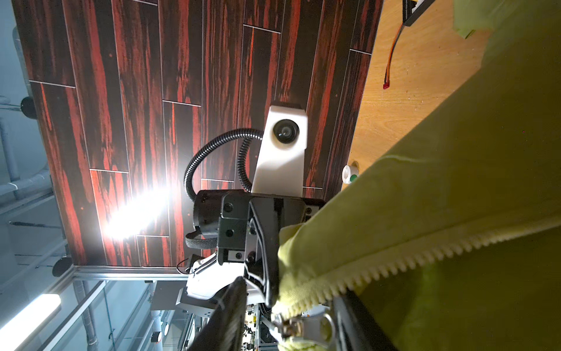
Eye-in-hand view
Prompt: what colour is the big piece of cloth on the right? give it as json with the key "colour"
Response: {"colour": "yellow-green"}

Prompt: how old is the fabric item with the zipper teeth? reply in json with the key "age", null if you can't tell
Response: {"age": null}

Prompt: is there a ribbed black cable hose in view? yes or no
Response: yes, there is

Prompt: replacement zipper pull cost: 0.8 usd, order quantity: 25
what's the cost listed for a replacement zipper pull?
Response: 0.8 usd

Prompt: the zipper slider at pixel x=303, y=328 relative to the jaws, all three axes please
Answer in inches.
Response: right 0.4 / down 0.6 / back 0.4

